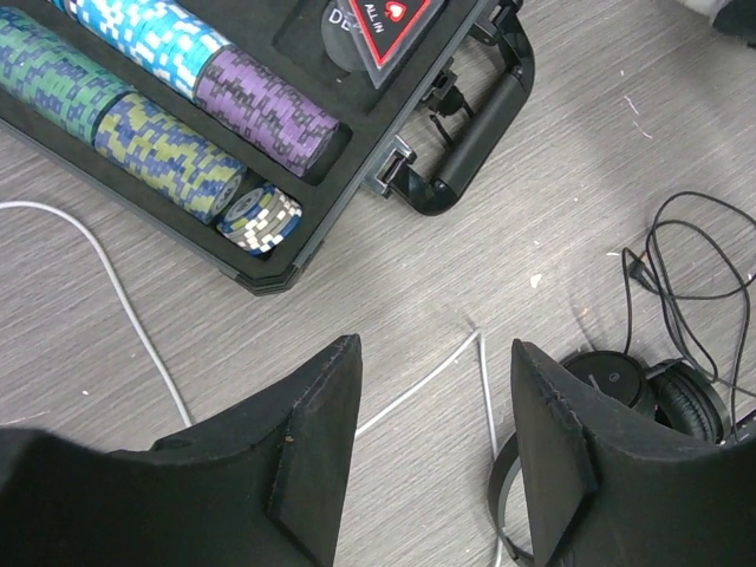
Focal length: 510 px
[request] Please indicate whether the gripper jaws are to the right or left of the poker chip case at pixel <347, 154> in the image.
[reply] Right
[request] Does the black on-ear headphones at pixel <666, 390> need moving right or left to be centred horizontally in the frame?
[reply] Left
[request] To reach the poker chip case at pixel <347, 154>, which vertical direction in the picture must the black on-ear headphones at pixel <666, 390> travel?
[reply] Up
